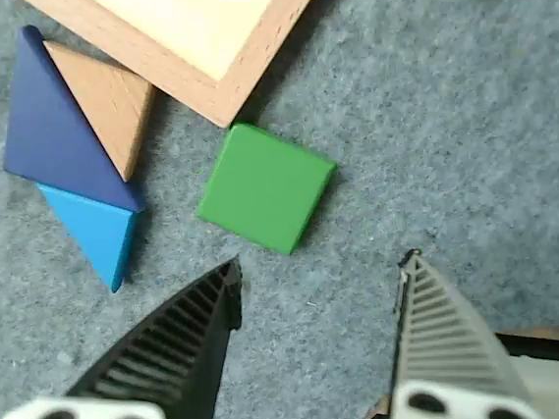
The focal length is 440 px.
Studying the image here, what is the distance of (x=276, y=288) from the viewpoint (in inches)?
6.55

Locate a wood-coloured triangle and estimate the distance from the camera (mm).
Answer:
(104,103), 136 mm

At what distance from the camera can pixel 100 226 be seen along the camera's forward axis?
0.493 feet

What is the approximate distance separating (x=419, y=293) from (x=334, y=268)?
2.28 inches

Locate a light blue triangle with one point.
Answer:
(99, 231)

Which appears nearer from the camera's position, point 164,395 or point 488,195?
point 164,395

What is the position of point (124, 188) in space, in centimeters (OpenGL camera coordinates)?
(-5.1, 0.7, -14.6)

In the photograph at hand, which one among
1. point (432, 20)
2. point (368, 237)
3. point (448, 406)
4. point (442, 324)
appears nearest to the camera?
point (448, 406)

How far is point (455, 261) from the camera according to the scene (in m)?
0.159

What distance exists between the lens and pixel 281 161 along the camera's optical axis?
5.47 inches

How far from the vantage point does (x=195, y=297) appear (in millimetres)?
112

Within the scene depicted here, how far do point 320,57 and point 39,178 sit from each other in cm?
9.9

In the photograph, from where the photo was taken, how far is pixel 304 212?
0.472ft

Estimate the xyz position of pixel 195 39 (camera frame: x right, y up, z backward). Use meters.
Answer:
(-0.025, 0.052, -0.134)

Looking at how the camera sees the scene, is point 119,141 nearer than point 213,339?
No

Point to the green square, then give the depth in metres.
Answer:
(266, 186), 0.142 metres

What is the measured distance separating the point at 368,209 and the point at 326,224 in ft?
0.050

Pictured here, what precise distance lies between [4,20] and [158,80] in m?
0.055

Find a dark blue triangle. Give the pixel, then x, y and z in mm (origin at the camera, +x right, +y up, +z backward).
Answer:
[55,137], at (-72, 23, -140)

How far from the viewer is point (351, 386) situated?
181 millimetres

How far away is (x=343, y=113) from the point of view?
0.142 m
